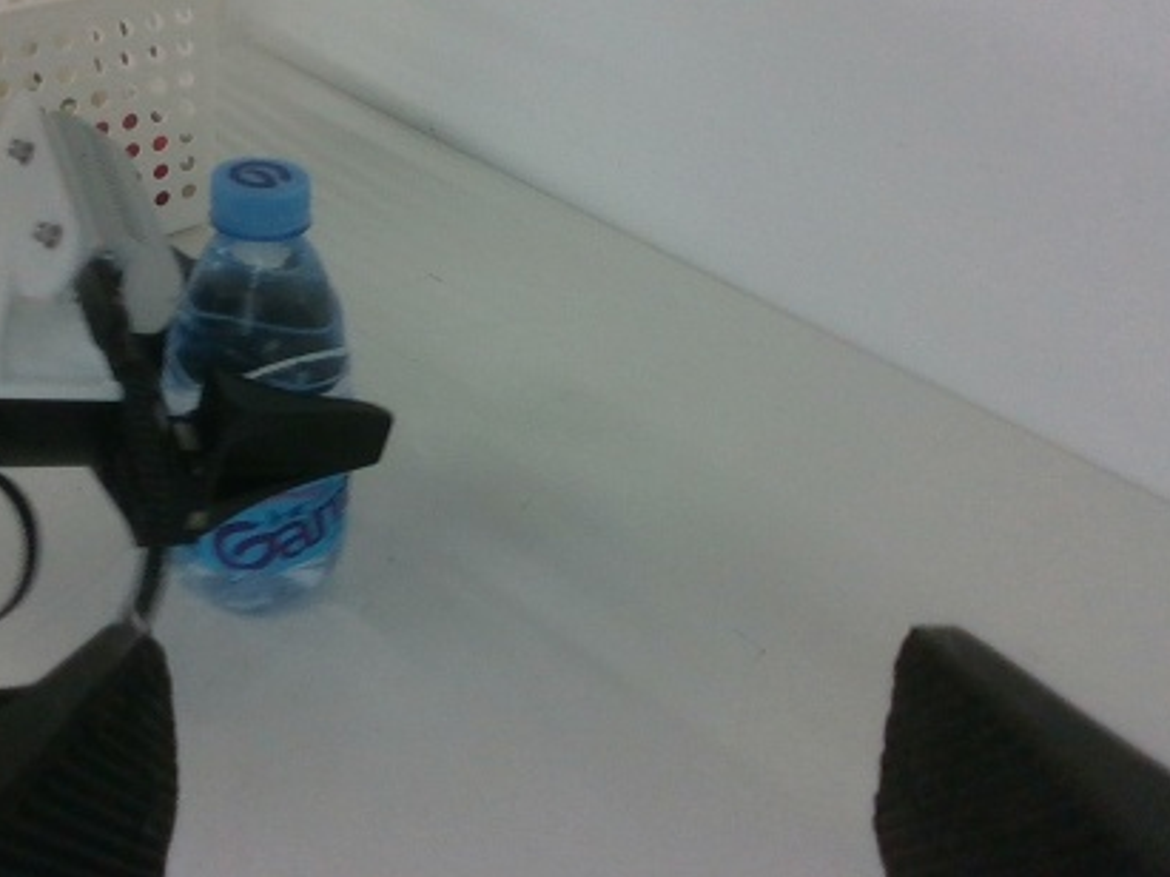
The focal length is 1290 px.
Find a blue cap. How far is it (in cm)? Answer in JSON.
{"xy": [257, 186], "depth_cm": 39.4}
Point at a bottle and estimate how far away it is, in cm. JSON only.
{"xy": [257, 323], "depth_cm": 40.5}
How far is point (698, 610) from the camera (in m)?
0.506
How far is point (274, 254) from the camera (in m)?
0.404
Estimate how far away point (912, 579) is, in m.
0.530
